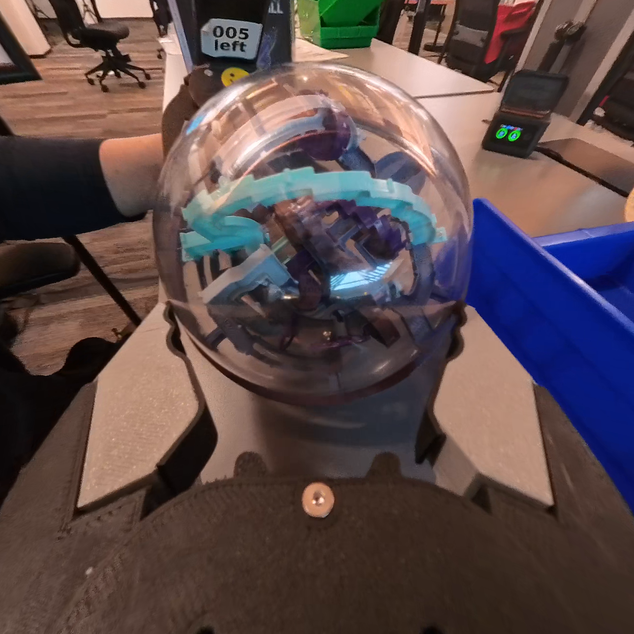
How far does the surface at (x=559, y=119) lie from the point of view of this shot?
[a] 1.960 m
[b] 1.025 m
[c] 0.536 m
[c] 0.536 m
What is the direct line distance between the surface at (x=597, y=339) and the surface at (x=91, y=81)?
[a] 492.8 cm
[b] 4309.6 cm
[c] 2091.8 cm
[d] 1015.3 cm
[a] 492.8 cm
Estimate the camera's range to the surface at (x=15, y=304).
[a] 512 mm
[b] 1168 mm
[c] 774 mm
[b] 1168 mm
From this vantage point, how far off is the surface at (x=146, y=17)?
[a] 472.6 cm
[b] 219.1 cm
[a] 472.6 cm
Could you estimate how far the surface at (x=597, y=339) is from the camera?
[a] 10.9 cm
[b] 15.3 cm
[a] 10.9 cm
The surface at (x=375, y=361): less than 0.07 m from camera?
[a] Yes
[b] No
[b] No
